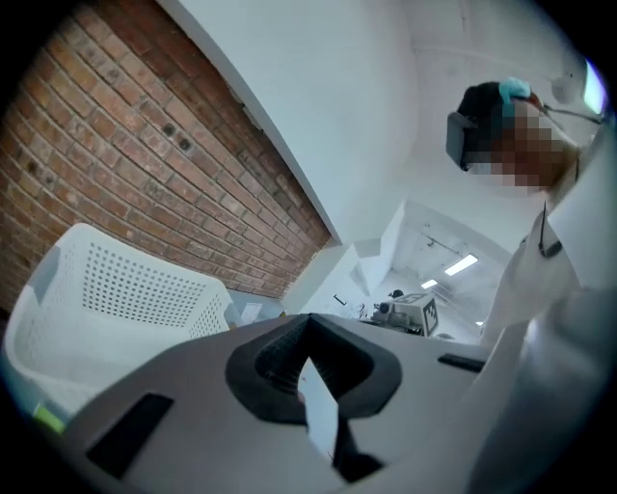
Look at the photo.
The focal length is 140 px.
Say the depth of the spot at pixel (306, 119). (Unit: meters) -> 0.42
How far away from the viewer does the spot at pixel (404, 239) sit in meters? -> 3.47
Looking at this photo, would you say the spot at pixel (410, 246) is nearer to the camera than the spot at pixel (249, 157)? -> no
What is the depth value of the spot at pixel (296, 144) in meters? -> 0.45
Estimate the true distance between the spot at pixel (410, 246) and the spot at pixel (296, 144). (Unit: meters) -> 4.16
